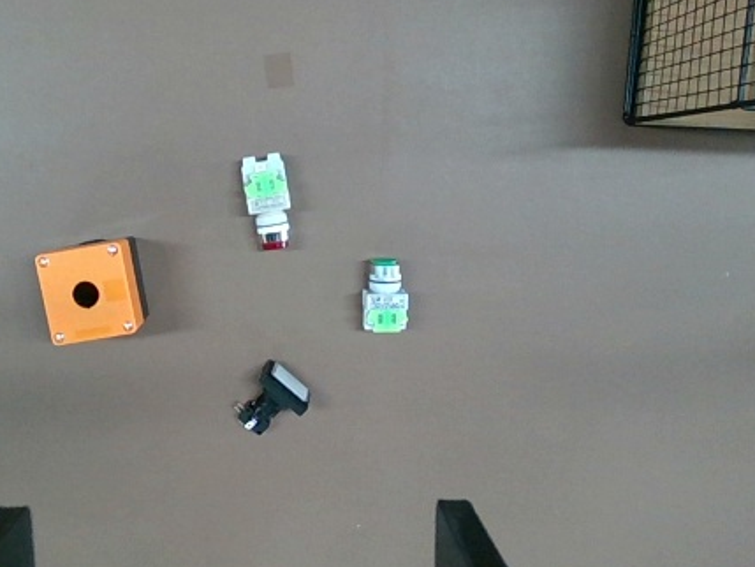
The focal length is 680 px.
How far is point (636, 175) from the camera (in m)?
0.62
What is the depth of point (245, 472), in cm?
64.6
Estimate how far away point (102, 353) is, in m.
0.63
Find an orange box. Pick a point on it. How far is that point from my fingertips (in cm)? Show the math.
Where the fingertips would meet: pixel (239, 518), depth ≈ 16.4 cm
Orange box: pixel (90, 280), depth ≈ 55.4 cm
Ahead = object depth - fingertip depth = 55.4 - 16.4 = 39.0 cm
Right of the fingertips ≈ -14.5 cm
Down from the fingertips ≈ -4.6 cm
Straight-line distance = sqrt(ahead^2 + right^2 + down^2) = sqrt(39.0^2 + (-14.5)^2 + (-4.6)^2) = 41.9 cm
